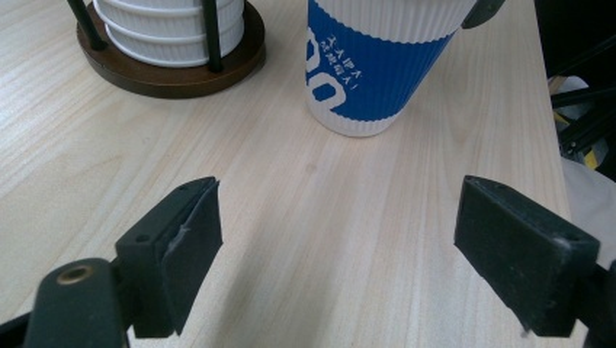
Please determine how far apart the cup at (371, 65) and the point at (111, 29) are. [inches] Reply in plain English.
About 5.4 in apart.
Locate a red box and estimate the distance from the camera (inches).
I can't tell, because I don't see any red box.
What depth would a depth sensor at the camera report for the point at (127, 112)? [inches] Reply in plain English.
The camera is 6.4 in from the point at (127, 112).
